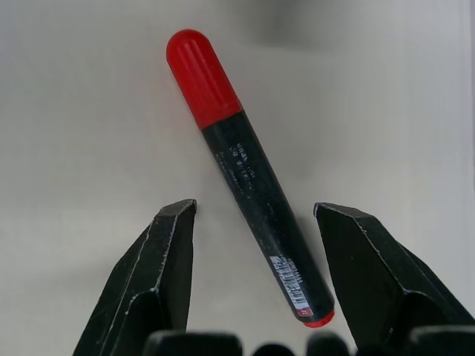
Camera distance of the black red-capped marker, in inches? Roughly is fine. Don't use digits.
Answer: four inches
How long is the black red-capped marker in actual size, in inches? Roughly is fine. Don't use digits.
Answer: five inches
